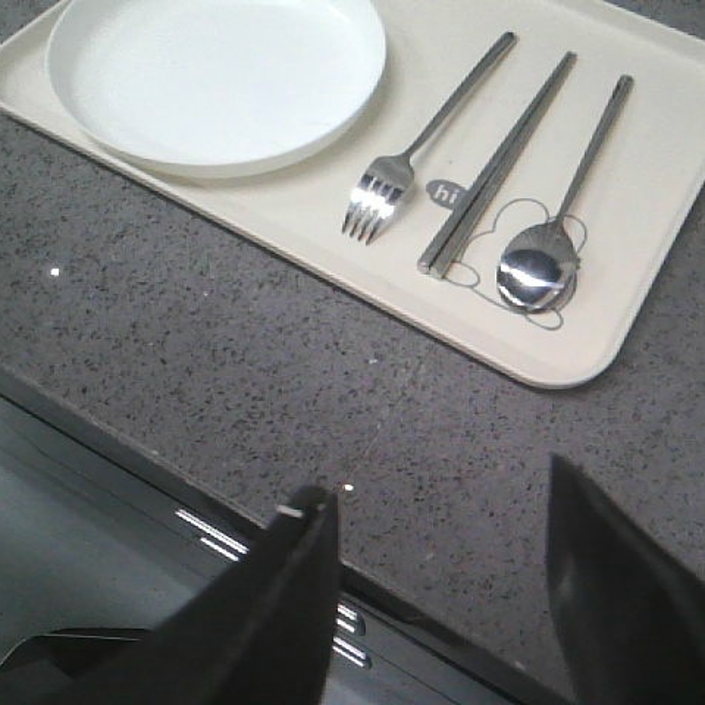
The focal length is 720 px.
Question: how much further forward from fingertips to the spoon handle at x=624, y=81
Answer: 367 mm

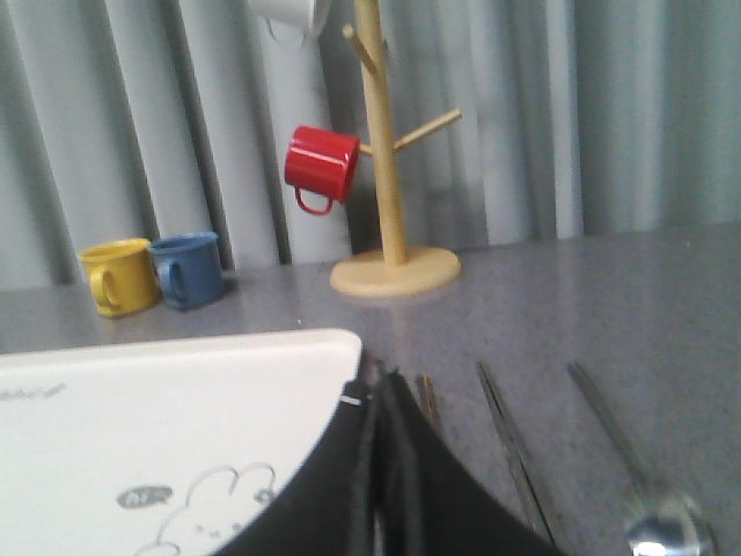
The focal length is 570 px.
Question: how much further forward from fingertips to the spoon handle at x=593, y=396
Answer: 214 mm

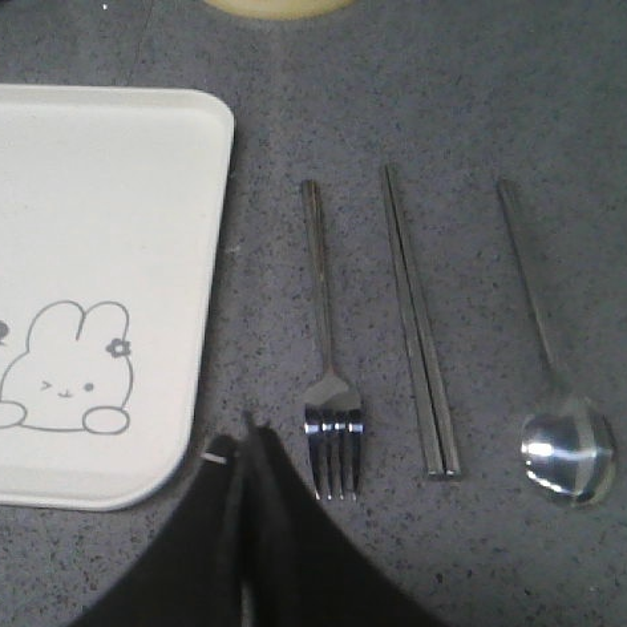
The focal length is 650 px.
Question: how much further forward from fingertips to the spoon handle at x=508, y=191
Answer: 261 mm

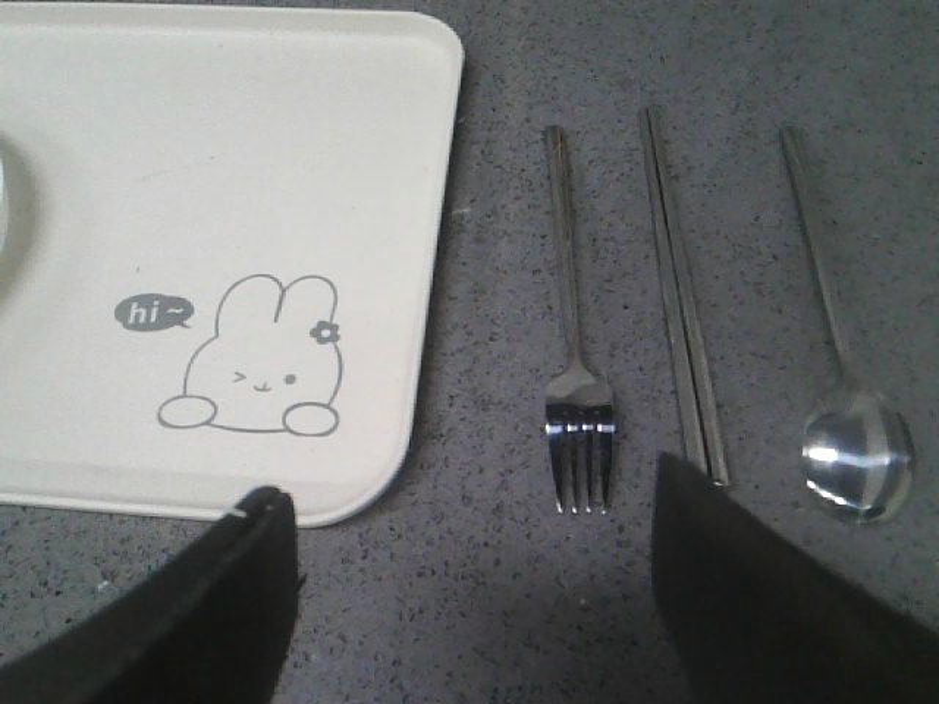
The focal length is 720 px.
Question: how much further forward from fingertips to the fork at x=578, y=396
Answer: 140 mm

